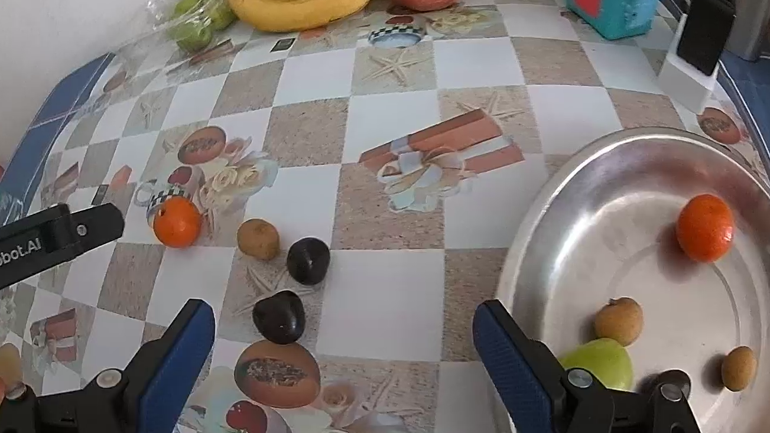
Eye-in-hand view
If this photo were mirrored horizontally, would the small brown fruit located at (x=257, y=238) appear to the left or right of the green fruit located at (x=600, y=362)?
right

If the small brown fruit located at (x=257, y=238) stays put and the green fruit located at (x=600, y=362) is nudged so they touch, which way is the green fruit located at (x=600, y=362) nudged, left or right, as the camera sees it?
left

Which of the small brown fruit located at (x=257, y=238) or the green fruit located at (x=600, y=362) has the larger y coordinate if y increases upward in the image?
the small brown fruit

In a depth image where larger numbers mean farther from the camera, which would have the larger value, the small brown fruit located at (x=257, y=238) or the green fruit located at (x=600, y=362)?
the small brown fruit

